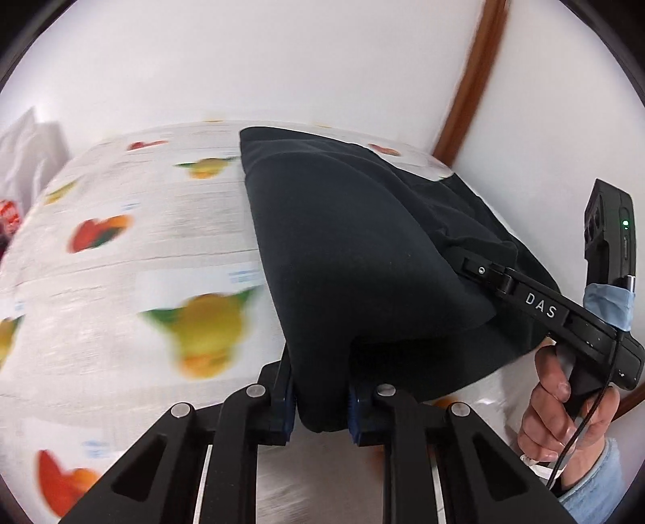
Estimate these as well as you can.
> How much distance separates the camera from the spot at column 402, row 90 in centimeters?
44.6 centimeters
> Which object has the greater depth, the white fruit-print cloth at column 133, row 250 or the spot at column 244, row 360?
the white fruit-print cloth at column 133, row 250
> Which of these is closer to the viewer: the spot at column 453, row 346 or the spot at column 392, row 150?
the spot at column 453, row 346
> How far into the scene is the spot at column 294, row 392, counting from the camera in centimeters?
8.8 centimeters
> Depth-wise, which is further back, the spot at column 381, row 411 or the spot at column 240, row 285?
the spot at column 240, row 285
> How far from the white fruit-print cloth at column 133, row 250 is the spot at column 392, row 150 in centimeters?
50.8 centimeters
